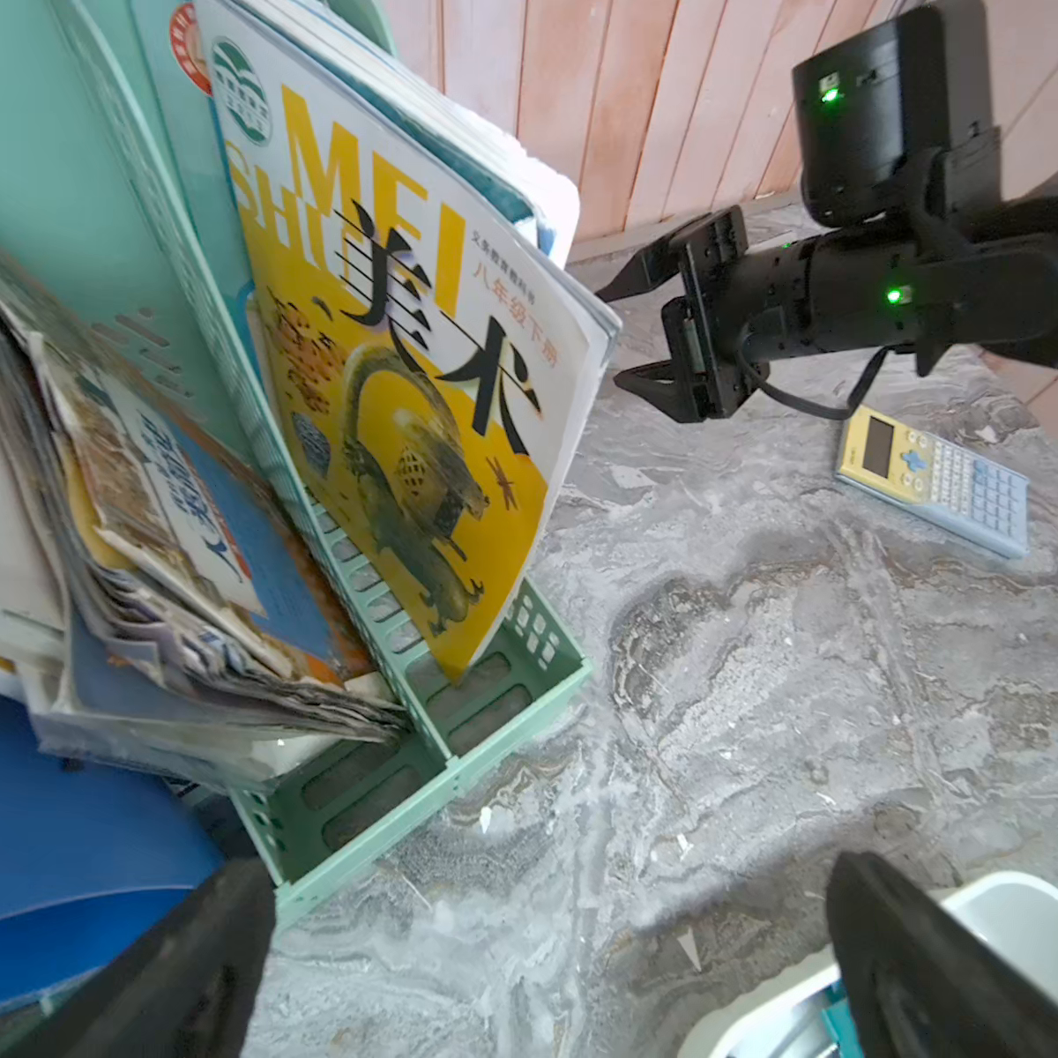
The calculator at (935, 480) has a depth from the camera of 49 cm.
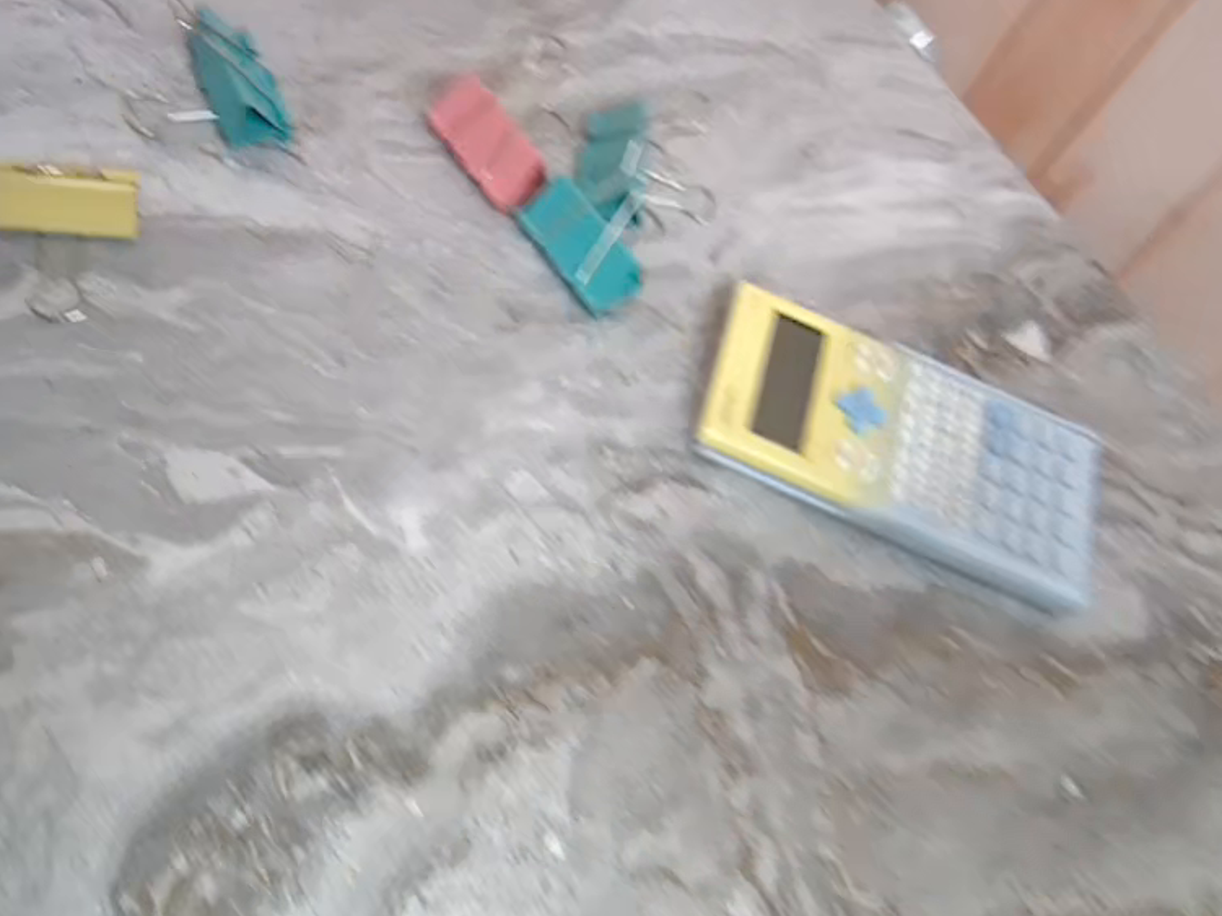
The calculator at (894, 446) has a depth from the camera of 42 cm.
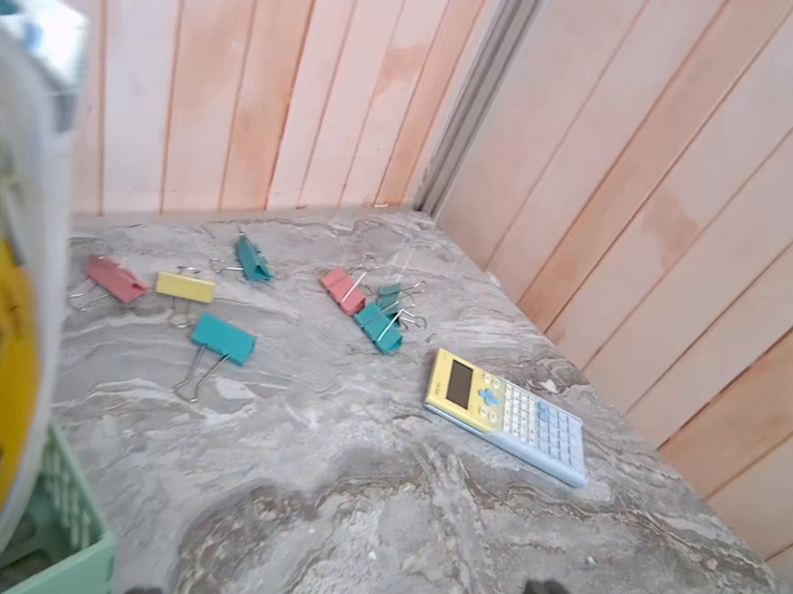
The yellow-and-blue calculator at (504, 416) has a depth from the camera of 48 cm.
